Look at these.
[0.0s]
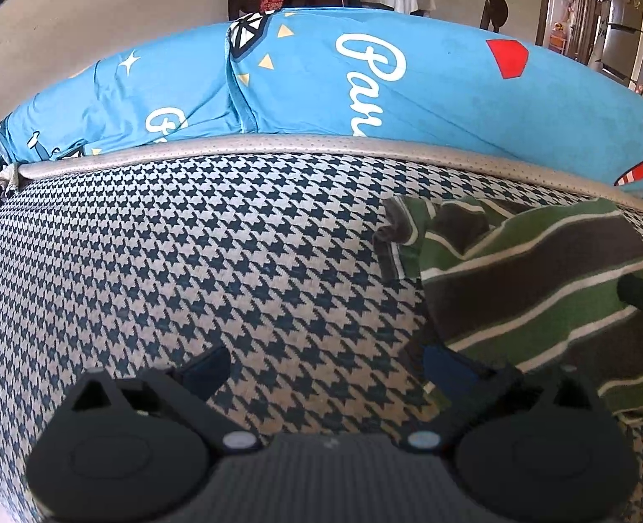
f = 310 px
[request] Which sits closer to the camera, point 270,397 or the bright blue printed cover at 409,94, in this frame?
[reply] point 270,397
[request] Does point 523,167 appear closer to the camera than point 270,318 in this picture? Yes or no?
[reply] No
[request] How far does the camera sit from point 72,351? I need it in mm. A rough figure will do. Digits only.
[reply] 210
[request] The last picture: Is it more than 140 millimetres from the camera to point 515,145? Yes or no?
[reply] Yes
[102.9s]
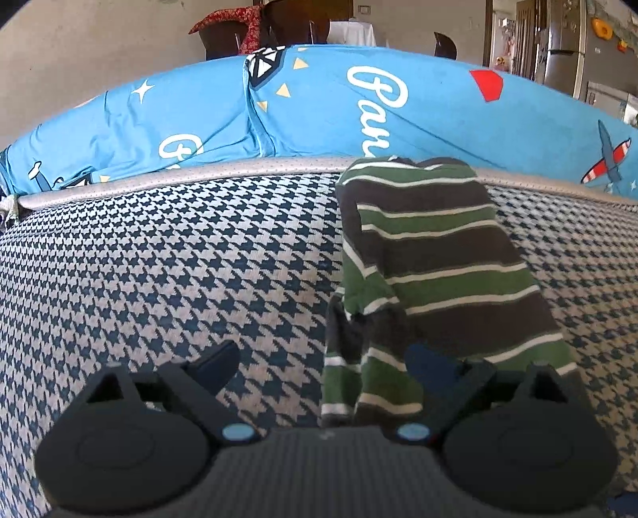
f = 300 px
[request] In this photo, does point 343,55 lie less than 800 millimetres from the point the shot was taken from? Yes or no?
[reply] Yes
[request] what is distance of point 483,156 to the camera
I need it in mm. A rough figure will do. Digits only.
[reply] 374
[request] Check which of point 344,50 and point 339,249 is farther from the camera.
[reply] point 344,50
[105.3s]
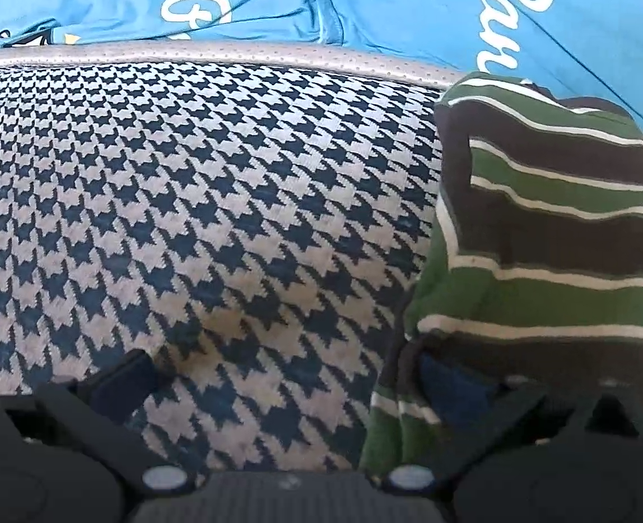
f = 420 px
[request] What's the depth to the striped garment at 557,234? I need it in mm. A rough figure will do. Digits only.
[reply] 183
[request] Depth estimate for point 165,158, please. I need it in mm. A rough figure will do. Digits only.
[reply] 230
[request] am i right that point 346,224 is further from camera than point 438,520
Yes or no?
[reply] Yes
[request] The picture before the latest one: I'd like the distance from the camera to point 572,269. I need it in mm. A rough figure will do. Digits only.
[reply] 237
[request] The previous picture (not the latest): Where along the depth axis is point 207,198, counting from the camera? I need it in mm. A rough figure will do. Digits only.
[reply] 336
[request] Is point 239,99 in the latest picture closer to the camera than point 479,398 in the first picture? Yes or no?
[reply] No
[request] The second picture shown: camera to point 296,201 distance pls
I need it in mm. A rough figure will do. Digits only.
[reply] 319
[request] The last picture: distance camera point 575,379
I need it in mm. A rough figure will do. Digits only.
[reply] 142
